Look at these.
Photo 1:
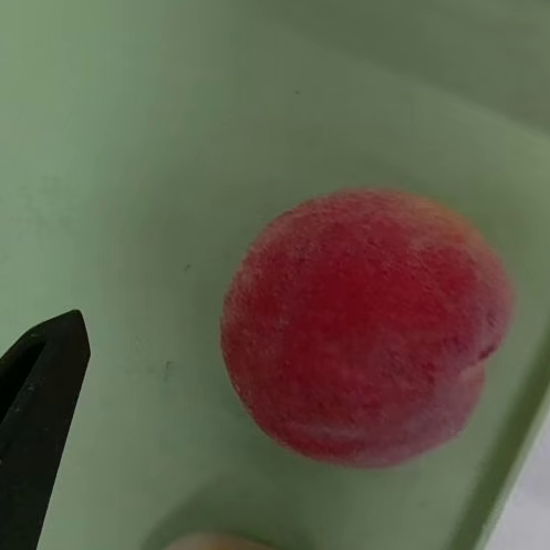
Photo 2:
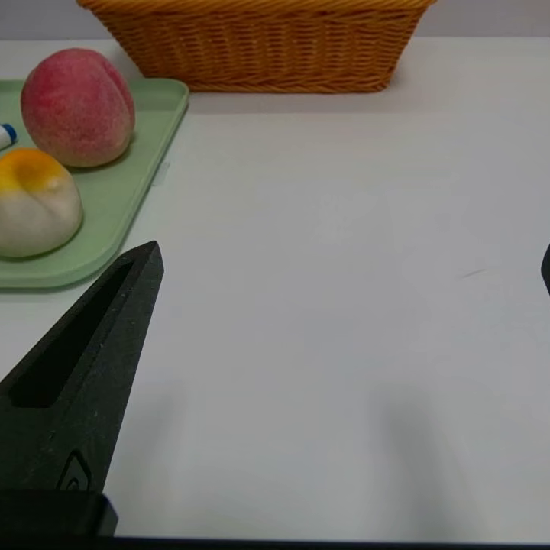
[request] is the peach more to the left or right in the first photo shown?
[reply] right
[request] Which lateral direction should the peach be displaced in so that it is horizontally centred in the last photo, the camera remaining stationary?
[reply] right
